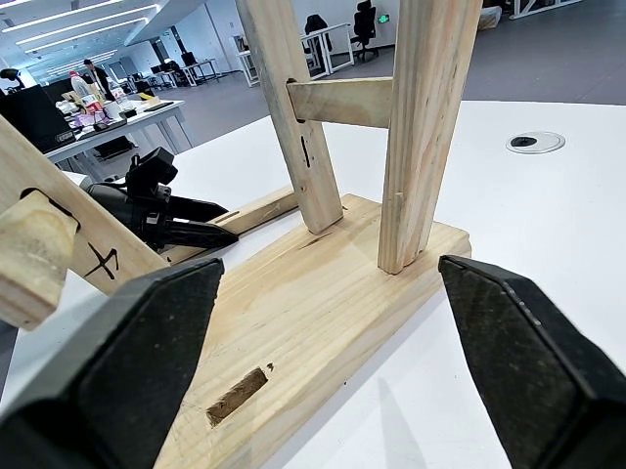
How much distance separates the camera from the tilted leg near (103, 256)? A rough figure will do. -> Its depth is about 20 cm.
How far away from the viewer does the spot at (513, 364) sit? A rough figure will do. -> Roughly 6 cm from the viewpoint.
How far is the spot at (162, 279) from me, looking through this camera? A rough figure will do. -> Maybe 7 cm.
